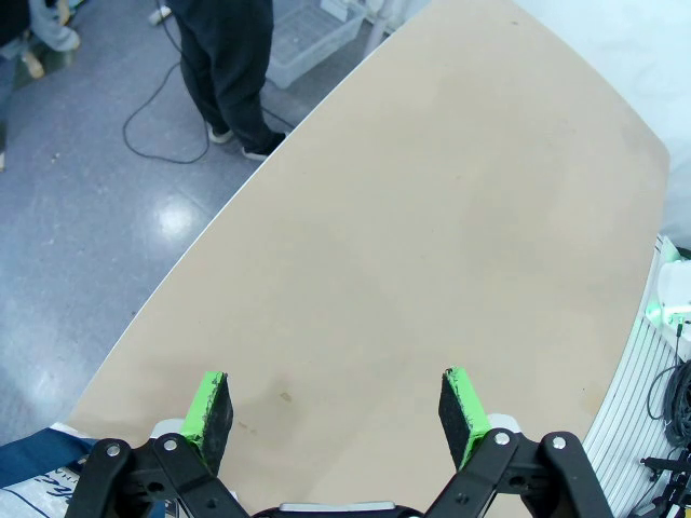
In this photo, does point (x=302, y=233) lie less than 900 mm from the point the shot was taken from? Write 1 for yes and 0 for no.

1

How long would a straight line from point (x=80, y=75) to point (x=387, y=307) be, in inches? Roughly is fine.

69 in.

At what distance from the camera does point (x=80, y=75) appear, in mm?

1311 mm.

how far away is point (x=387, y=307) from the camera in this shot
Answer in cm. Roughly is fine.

44 cm.

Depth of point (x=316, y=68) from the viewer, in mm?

1498 mm.

